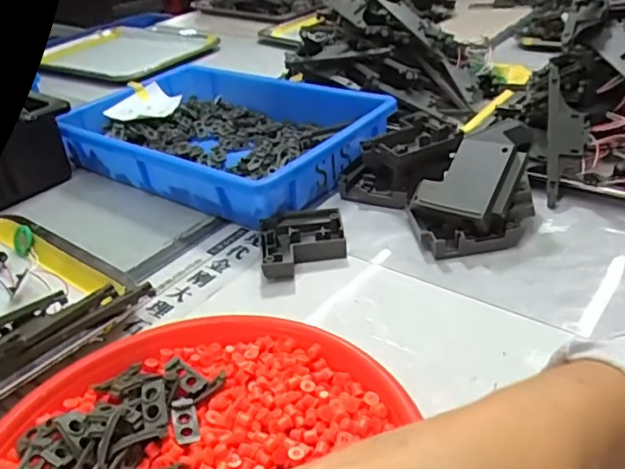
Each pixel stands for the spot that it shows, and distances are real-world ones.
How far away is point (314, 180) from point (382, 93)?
17.8 cm

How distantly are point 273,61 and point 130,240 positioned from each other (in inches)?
27.37

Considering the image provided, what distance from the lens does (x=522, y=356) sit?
38.5 cm

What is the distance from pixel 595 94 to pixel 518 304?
283mm

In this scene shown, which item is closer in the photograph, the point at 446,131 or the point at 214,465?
the point at 214,465

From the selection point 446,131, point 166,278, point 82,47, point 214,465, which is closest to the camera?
point 214,465

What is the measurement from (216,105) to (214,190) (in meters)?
0.292

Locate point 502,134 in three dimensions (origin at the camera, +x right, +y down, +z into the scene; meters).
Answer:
(0.181, -0.095, 0.544)

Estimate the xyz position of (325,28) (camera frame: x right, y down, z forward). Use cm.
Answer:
(1.7, -28.0, 77.6)

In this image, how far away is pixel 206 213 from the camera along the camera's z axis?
0.598 m

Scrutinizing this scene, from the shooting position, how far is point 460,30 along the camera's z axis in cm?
130.6

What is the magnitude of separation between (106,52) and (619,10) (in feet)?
3.587

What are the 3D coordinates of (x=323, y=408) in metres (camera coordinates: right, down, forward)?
(0.006, 0.103, 0.338)

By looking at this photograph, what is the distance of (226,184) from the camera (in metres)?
0.533

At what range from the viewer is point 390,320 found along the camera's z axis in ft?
1.417

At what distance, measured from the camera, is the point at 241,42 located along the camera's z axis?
46.98 inches

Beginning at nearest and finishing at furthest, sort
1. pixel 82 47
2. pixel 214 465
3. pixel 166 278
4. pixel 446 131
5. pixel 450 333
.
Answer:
pixel 214 465, pixel 450 333, pixel 166 278, pixel 446 131, pixel 82 47

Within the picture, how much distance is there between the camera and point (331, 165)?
60.5 cm

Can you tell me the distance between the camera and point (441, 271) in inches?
18.69

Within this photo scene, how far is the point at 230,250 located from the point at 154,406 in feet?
0.724

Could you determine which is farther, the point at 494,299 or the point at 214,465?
the point at 494,299

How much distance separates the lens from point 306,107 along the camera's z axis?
0.787 m

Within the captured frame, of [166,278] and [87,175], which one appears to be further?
[87,175]
